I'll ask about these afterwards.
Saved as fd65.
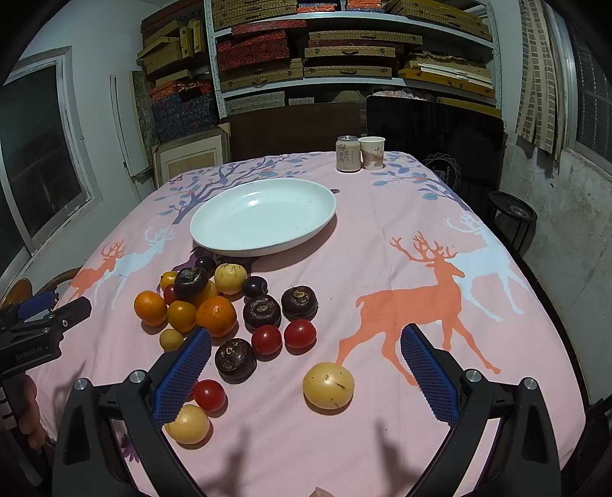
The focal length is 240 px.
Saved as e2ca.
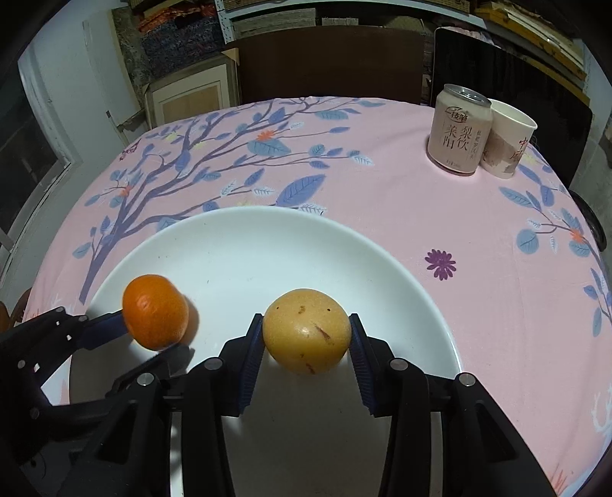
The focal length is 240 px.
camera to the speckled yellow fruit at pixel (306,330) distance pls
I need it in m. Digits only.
0.096
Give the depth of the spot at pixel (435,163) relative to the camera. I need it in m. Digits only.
0.223
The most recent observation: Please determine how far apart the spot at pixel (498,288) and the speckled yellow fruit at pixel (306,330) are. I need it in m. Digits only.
0.154
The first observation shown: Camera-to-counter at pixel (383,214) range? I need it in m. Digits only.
0.404
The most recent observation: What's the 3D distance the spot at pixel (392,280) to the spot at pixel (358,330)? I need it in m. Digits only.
0.036
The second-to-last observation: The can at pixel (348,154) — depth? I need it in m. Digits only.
0.554
